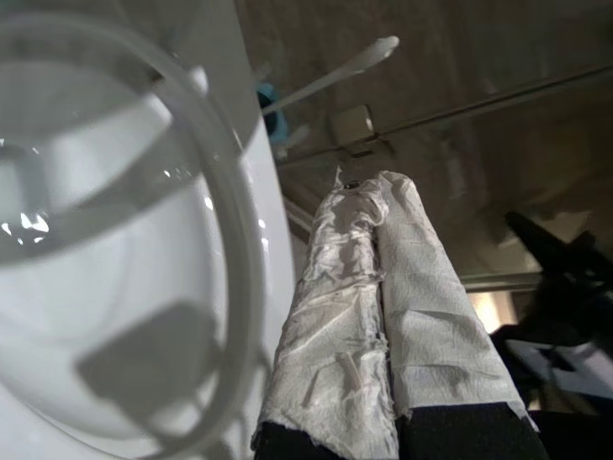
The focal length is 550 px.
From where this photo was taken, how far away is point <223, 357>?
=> Approximately 0.581 m.
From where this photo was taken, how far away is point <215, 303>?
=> Approximately 0.601 m.
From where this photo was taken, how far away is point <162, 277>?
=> Approximately 0.603 m.
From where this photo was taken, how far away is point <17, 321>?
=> Approximately 0.523 m.
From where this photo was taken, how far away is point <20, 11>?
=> Approximately 0.407 m.
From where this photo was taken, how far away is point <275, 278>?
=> Approximately 0.569 m.
